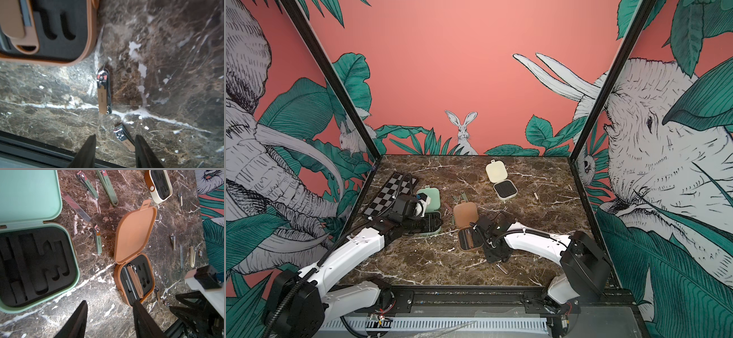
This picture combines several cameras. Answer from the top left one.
**Question:** The bigger brown clipper at (103, 93) is the target. How far do I shift sideways and vertically to align, in cm?
**Answer:** Left: 1.3 centimetres, then up: 3.4 centimetres

**Question:** What's the lateral misalignment of the black rail at (25, 143) relative to the jaws, in cm?
**Answer:** Left: 15.0 centimetres

**Question:** Is the tool tip closer to the brown case at (89, 36) or the small brown clipper at (125, 138)?
**Answer:** The small brown clipper

**Question:** Along the approach axis only, how far from the fingertips to the bigger brown clipper at (103, 93), in cm?
**Answer:** 2.9 centimetres

**Question:** The black rail at (25, 143) — how far ahead of the fingertips along the approach axis, in cm?
**Answer:** 3.7 centimetres

